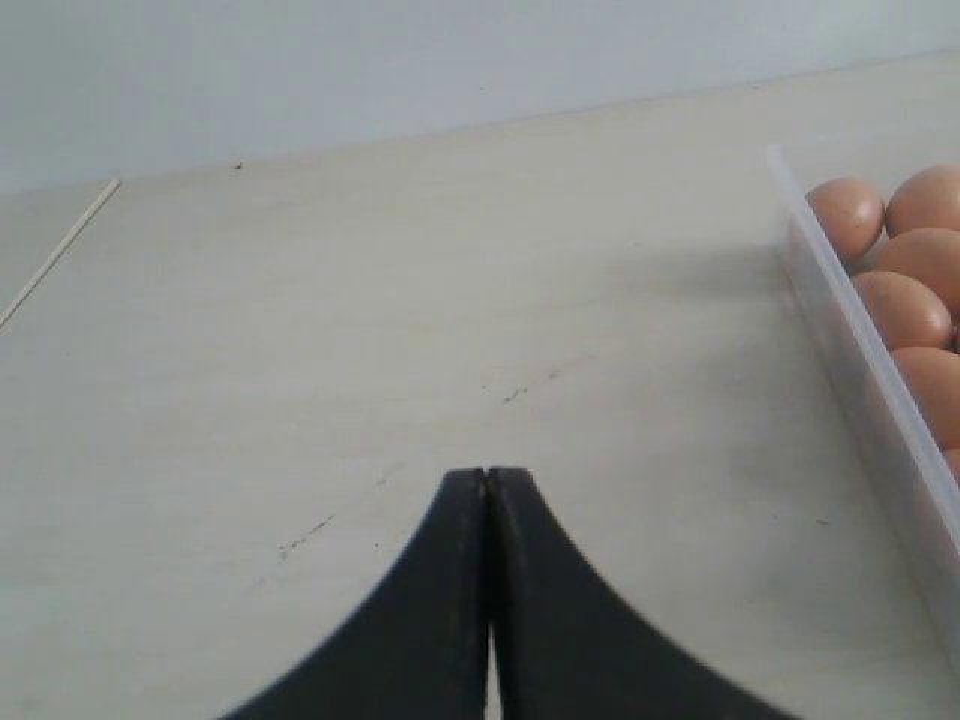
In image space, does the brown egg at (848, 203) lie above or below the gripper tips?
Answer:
The brown egg at (848, 203) appears above the gripper tips in the image.
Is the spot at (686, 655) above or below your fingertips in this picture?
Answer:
In the picture, the spot at (686, 655) is below the fingertips.
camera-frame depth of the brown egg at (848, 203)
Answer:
The brown egg at (848, 203) lies at roughly 37.1 centimeters from the camera.
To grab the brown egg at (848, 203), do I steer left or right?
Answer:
In the photo, the brown egg at (848, 203) is found to the right of the gripper.
